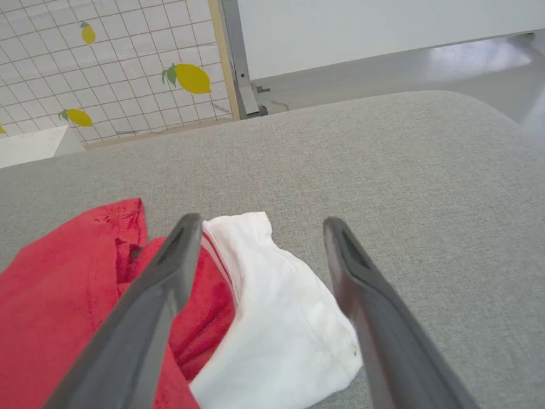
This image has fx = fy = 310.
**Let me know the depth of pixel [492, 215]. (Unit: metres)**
About 0.258 metres.

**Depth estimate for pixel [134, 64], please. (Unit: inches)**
About 28.8 inches.

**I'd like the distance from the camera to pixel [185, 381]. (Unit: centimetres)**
About 15.1 centimetres.

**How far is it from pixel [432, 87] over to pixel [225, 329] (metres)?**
About 1.055 metres.

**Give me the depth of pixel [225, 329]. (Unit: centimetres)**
About 18.2 centimetres.

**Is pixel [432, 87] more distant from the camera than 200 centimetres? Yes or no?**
No.

